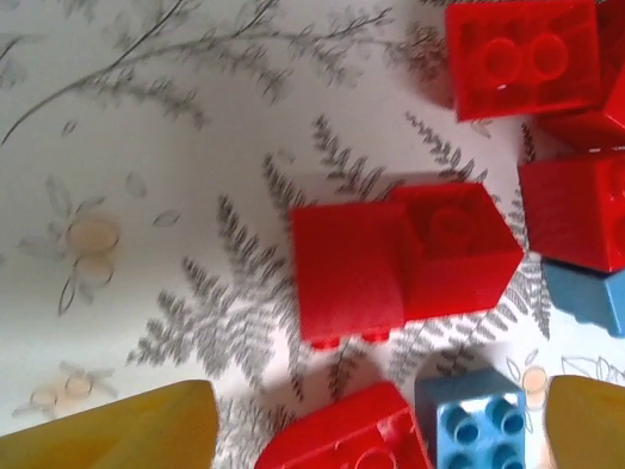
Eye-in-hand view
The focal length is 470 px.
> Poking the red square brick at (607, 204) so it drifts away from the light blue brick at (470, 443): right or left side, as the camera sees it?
Left.
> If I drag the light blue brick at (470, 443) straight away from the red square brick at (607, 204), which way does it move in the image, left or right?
Left.
